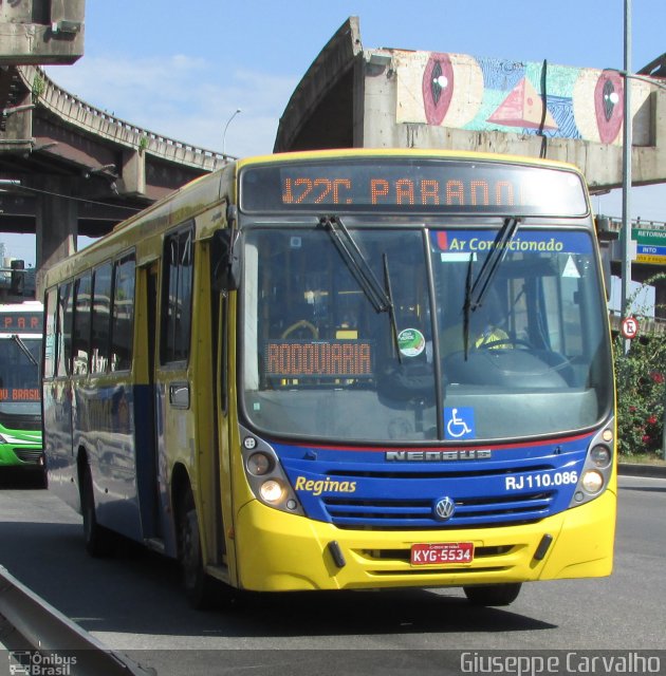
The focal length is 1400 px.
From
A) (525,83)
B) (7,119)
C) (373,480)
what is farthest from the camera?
(7,119)

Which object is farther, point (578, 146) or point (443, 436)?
point (578, 146)

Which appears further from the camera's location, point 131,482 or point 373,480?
point 131,482

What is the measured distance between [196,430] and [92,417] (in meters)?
4.49

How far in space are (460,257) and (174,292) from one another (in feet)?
8.17

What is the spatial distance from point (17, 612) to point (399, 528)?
6.93ft

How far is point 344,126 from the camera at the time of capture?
4494 cm

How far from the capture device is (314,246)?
827 cm

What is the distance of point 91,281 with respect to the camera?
13.8m

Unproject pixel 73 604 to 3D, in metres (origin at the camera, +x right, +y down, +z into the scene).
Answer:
(-1.81, 1.86, 9.76)

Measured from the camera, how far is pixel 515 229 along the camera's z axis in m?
8.49

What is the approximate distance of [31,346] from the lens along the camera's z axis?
2405 centimetres

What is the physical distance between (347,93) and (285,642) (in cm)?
3450

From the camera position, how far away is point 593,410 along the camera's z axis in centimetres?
827

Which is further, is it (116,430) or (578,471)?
(116,430)

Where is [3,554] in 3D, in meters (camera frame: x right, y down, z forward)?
(-3.06, 2.01, 13.03)

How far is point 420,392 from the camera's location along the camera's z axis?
805 cm

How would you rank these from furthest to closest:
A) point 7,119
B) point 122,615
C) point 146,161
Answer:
point 146,161, point 7,119, point 122,615

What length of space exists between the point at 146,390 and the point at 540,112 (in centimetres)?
3066

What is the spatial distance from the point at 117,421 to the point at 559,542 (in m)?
4.95

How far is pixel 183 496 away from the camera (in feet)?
31.6

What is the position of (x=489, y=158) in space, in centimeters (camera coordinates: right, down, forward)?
(98, -111, 871)

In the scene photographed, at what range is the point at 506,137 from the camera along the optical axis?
39125 millimetres
